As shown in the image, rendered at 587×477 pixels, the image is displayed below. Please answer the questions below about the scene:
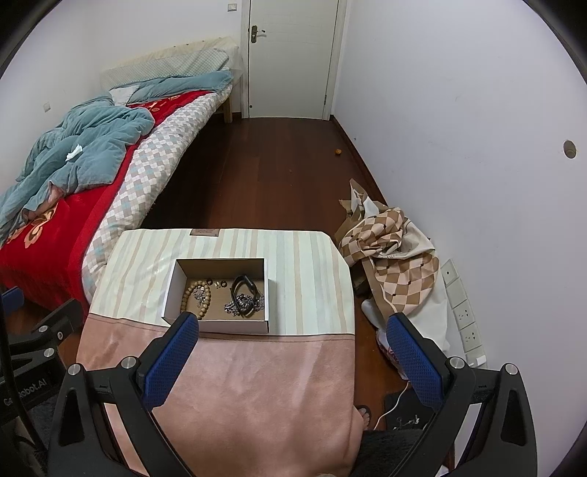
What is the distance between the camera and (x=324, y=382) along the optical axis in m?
0.338

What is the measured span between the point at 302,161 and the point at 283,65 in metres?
1.113

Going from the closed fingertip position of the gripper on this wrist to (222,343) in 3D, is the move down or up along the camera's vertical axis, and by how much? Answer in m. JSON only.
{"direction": "down", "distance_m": 0.132}

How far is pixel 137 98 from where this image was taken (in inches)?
50.14

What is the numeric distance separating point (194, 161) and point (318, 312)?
154.4cm

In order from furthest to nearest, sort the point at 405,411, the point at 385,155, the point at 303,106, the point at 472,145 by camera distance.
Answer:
the point at 303,106
the point at 385,155
the point at 405,411
the point at 472,145

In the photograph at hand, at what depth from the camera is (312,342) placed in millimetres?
381

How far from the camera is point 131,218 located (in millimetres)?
548

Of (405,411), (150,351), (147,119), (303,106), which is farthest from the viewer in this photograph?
(303,106)

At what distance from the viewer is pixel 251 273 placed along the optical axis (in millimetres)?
432

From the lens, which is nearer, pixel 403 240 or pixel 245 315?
pixel 245 315

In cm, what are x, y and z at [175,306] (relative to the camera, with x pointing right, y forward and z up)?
(-21.6, 36.8, -10.5)

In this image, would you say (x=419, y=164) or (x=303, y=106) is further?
(x=303, y=106)

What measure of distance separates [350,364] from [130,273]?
50.7 cm

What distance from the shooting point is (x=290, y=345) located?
1.235 ft

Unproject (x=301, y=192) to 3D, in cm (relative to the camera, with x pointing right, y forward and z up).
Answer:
(5.5, 132.9, 33.9)

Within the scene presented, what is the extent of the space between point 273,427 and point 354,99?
1991 mm

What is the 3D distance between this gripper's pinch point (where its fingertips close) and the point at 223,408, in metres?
0.303

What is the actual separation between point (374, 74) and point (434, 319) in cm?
144.6

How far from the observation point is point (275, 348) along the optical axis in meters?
0.371

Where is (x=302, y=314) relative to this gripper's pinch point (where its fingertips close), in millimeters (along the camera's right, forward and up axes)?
(18, 285, -86)

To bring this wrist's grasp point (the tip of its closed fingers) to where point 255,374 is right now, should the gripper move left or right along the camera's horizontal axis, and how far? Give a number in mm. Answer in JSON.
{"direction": "left", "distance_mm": 64}

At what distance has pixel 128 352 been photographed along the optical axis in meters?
0.322

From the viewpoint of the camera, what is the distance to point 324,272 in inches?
18.51

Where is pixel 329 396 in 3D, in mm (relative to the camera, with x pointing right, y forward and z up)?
(62, 322, -249)

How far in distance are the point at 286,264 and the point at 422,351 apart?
410 millimetres
